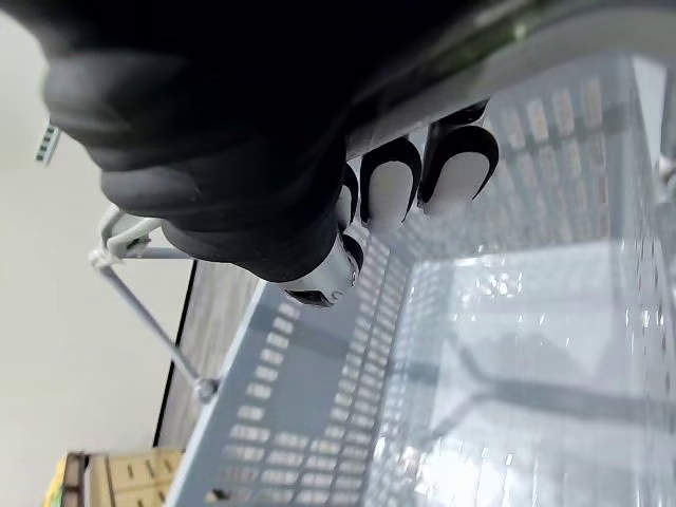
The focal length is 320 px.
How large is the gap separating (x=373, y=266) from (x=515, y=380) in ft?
0.522

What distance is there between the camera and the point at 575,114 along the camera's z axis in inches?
7.52

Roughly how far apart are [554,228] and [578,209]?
2.7 cm

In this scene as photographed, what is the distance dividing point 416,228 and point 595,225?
145 mm

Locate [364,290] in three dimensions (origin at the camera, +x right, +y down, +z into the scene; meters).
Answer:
(0.035, 0.025, 0.313)

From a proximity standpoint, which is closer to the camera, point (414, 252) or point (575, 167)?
point (575, 167)

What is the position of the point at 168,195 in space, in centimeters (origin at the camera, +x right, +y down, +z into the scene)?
(-2.9, -1.2, 5.7)

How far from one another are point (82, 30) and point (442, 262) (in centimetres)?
34.8

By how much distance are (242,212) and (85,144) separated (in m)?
0.027

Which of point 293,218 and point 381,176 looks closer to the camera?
point 293,218

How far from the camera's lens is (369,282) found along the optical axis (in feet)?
1.038

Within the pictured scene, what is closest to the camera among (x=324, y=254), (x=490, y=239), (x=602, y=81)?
(x=324, y=254)

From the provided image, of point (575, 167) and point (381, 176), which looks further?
point (575, 167)

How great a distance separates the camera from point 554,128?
0.669 feet

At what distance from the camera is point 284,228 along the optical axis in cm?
6.6

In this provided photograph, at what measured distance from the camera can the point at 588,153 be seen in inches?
8.29

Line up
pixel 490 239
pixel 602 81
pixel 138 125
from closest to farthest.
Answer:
pixel 138 125
pixel 602 81
pixel 490 239

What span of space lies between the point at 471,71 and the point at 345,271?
0.063m

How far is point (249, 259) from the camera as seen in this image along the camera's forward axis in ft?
0.239

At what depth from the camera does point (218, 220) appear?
0.202 ft

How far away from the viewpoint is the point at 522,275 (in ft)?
0.982

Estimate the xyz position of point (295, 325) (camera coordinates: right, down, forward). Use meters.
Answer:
(-0.027, 0.048, 0.253)

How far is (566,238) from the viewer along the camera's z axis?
0.277 metres
